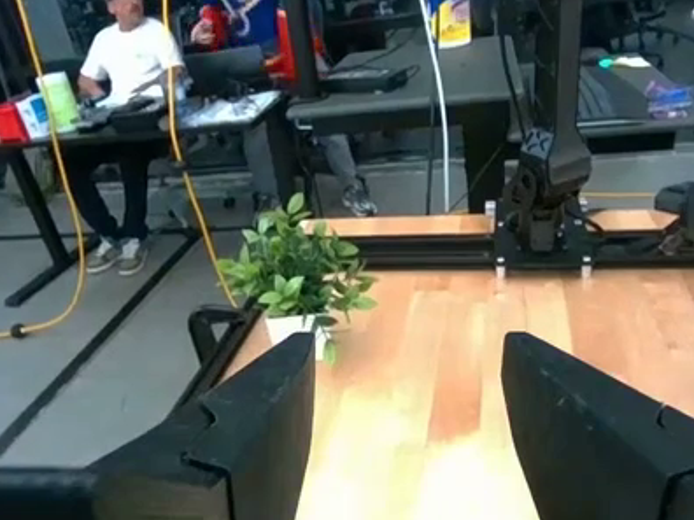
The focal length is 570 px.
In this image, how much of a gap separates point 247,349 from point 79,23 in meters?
3.648

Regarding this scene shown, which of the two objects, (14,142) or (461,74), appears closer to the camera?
(461,74)

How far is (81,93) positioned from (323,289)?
8.581 feet

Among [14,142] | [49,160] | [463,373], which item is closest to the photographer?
[463,373]

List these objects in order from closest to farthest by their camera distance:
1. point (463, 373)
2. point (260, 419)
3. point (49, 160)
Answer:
1. point (260, 419)
2. point (463, 373)
3. point (49, 160)

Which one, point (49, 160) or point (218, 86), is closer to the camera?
point (218, 86)

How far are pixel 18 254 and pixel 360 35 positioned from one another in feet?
7.639

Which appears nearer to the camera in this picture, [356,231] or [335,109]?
[356,231]

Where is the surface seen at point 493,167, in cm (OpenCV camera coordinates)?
(28.6, -18.2, 111.0)

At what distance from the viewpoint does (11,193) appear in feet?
13.214

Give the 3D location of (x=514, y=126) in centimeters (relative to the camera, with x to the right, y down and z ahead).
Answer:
(31.3, -24.9, 106.0)

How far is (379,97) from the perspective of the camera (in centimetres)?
113.0

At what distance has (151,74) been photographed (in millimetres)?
2698

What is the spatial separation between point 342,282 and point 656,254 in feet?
1.352

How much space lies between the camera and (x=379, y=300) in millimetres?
754

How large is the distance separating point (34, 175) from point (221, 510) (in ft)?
10.816

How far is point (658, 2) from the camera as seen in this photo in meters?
3.103

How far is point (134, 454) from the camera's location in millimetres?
62

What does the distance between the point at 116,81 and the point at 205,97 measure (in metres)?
0.789

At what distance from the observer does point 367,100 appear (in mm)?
1131

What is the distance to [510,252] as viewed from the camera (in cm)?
76.4

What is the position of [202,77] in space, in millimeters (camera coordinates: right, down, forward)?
(-594, -747, 2324)

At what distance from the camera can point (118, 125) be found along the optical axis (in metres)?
2.167
